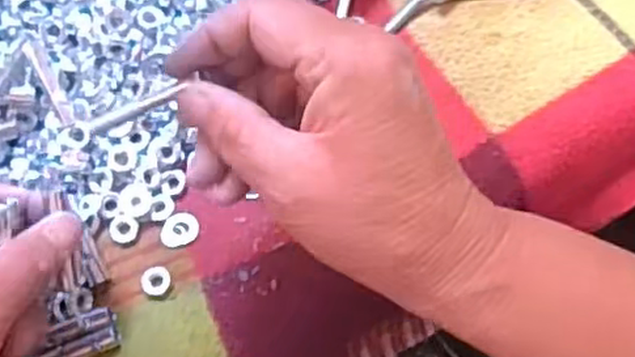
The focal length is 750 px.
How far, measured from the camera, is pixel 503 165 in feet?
1.25

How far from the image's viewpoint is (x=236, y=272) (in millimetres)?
360

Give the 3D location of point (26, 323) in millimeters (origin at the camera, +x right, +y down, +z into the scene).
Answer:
(-114, 57, 294)

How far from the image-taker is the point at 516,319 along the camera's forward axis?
0.25 m

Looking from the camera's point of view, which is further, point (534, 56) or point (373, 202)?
point (534, 56)

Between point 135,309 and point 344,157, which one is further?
point 135,309

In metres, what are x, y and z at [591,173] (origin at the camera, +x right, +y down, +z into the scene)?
(0.146, -0.003, 0.402)

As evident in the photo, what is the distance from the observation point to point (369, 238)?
9.63 inches

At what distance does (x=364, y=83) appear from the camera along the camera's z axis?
0.24 meters

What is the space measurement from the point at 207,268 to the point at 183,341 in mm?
36

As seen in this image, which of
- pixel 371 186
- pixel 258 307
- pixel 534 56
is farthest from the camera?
pixel 534 56

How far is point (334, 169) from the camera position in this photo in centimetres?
24.1

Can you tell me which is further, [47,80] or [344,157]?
[47,80]

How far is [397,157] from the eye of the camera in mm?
242

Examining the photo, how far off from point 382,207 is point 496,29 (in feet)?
0.67

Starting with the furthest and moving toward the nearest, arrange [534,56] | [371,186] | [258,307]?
[534,56]
[258,307]
[371,186]

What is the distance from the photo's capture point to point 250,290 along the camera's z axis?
1.163 ft

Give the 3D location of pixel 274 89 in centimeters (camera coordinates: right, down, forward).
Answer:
(-1.7, -3.4, 28.7)

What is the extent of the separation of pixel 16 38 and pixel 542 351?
0.944 ft

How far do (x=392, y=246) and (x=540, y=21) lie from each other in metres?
0.22

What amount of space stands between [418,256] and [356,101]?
2.17 inches

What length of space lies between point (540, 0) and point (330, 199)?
234 millimetres

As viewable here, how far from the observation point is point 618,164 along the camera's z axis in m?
0.41
